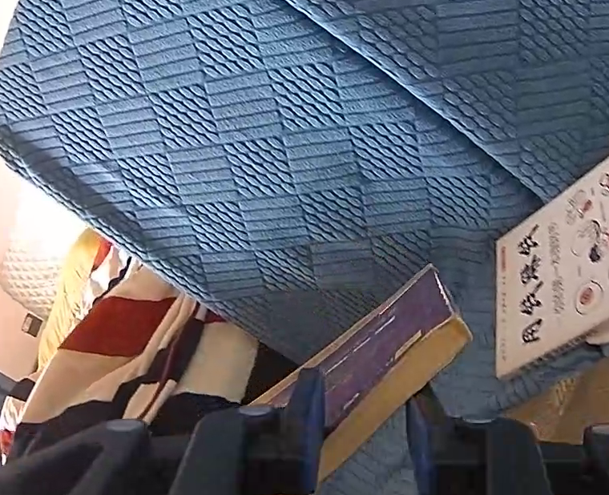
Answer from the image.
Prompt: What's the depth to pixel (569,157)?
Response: approx. 45.3cm

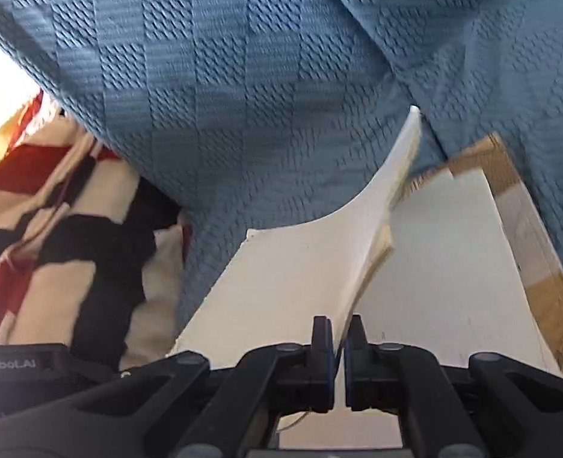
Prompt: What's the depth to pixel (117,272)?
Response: approx. 51.6cm

